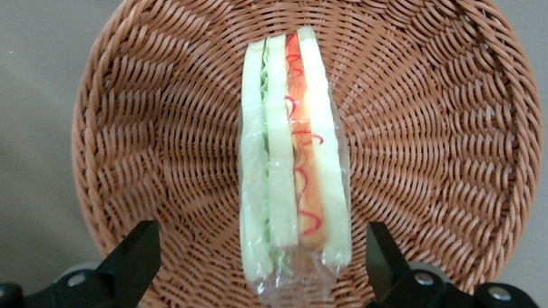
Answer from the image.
- the sandwich at (290, 145) vertical displacement from gripper boresight, wrist camera: up: 3 cm
- sideways offset of the sandwich at (290, 145) from fingertips: right: 1 cm
- the sandwich at (290, 145) along-axis offset from the jaw tips: 2 cm
